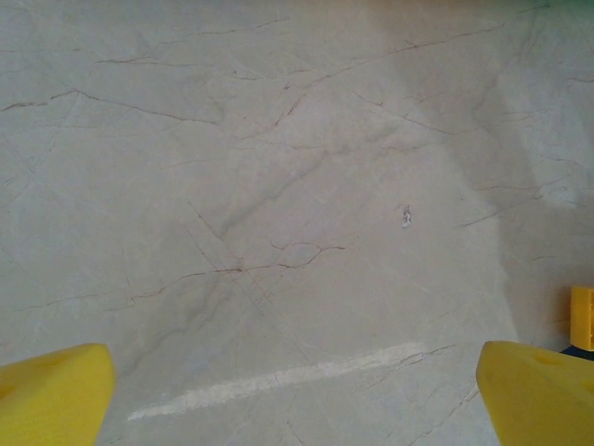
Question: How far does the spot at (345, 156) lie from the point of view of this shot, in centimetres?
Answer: 18.1 cm.

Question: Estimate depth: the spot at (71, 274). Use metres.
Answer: 0.150 m.

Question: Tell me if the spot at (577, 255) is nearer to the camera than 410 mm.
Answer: Yes.

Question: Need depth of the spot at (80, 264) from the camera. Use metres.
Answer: 0.151 m.

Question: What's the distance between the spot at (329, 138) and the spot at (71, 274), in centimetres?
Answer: 13.0 cm.

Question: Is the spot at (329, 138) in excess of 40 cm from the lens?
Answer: No.

